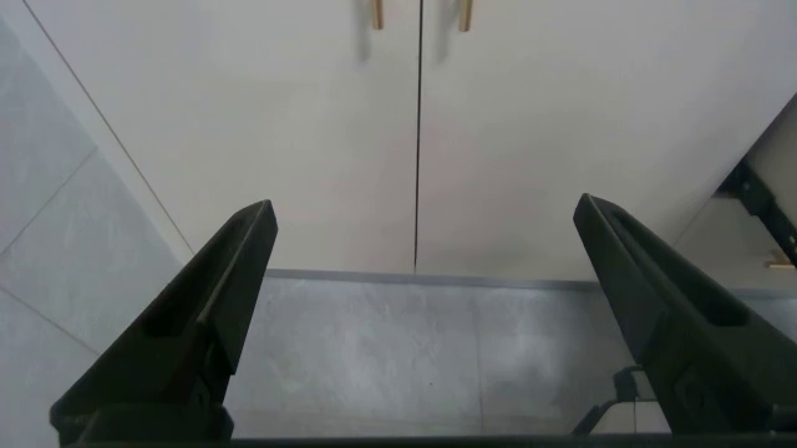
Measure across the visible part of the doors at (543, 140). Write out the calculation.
Real size ≈ 41.6 cm
Opposite edges: (421, 140), (755, 140)
Size in the image = 755 − 421 = 334 px
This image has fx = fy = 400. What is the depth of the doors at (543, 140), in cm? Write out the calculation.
Depth = focal length × real size ÷ size in the image = 400 × 41.6 ÷ 334 = 49.8 cm
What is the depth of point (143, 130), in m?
0.53
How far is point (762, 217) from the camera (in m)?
0.51
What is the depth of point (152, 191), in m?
0.62
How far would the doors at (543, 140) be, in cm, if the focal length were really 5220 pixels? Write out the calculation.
Depth = focal length × real size ÷ size in the image = 5220 × 41.6 ÷ 334 = 650.2 cm
